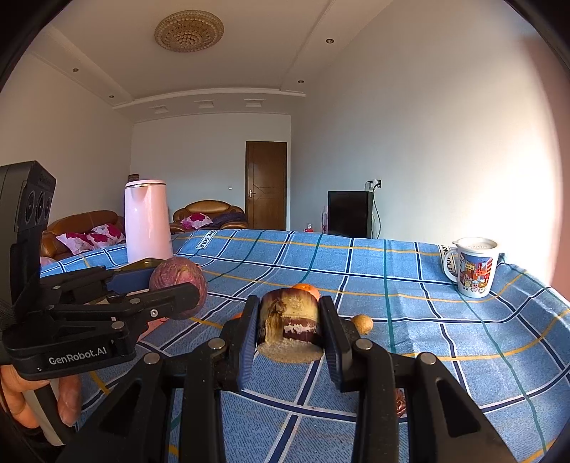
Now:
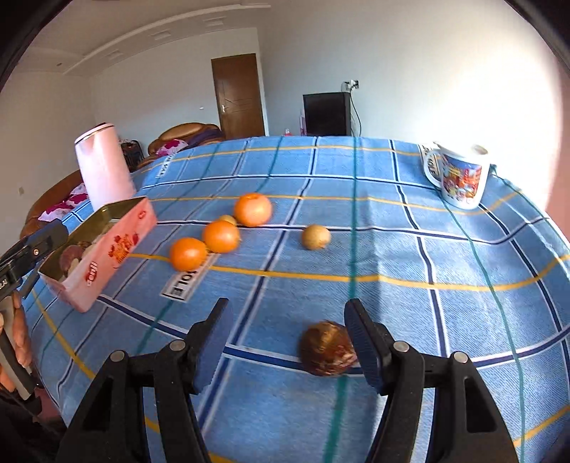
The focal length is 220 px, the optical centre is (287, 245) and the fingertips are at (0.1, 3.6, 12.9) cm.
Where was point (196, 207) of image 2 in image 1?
[243, 286]
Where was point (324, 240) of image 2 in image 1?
[369, 327]
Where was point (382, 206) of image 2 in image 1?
[410, 301]
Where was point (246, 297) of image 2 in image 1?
[306, 369]
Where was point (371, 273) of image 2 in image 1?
[408, 352]
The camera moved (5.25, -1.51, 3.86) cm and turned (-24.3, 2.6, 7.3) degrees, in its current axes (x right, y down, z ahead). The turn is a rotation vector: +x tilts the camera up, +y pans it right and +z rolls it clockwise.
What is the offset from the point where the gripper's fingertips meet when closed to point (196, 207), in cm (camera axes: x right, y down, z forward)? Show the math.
Match in image 1: (243, 286)
Lens distortion: too large to triangulate
Depth by eye ~ 32.8 cm
Right of the camera ~ -14.6 cm
Down from the camera ~ -6.1 cm
From the fingertips = (right, down, depth) - fingertips = (-14.6, -6.1, 32.8) - (0.1, 3.6, 12.9) = (-14.7, -9.7, 19.9) cm
Would the fingertips close on that exact spot? no
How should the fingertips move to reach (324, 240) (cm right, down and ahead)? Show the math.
Match in image 1: (369, 327)
Lens distortion: too large to triangulate
Depth by eye ~ 21.1 cm
Right of the camera = (x - centre x) * depth / focal length = (324 - 287) * 21.1 / 220 = 3.5 cm
Down from the camera = (y - centre y) * depth / focal length = (240 - 245) * 21.1 / 220 = -0.5 cm
From the fingertips = (right, down, depth) - fingertips = (3.5, -0.5, 21.1) - (0.1, 3.6, 12.9) = (3.4, -4.1, 8.2) cm
Would the fingertips close on that exact spot? no
